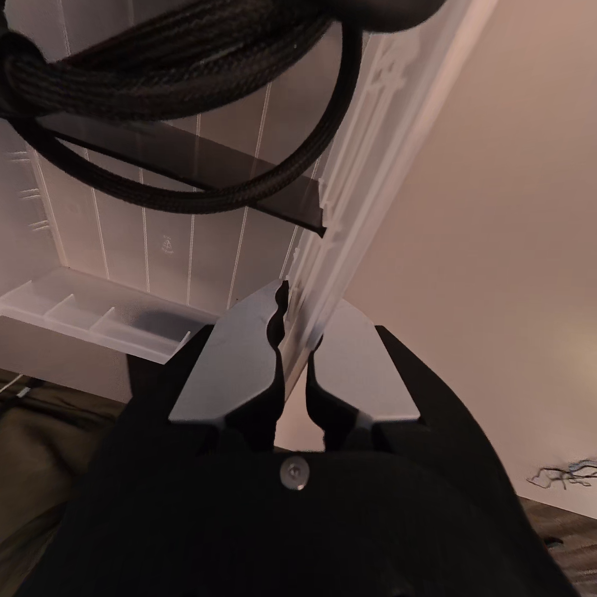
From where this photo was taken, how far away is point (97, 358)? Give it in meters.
0.287 m, roughly.
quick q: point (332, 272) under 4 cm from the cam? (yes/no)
No.
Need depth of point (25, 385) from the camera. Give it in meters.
Its depth is about 0.384 m.
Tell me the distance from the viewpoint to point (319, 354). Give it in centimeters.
8.3 cm or so.
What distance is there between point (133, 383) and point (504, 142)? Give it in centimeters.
Roughly 36.7 cm.
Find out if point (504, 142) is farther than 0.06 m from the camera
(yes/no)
Yes.
